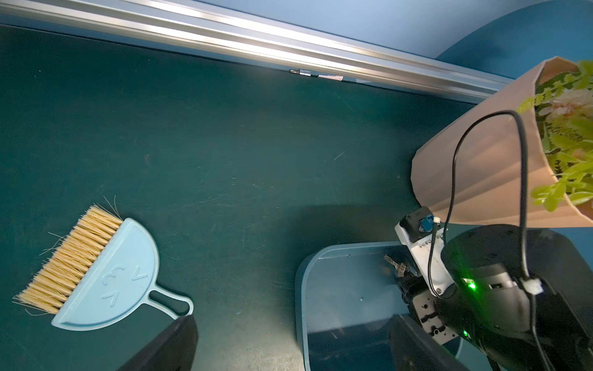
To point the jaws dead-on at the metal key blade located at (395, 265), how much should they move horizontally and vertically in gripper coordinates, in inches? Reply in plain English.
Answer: The in-plane displacement from the gripper axis to the metal key blade located at (395, 265) amounts to 6.6 inches to the right and 6.3 inches down.
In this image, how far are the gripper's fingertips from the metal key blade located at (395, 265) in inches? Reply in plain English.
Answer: The straight-line distance between the gripper tips and the metal key blade located at (395, 265) is 11.9 inches.
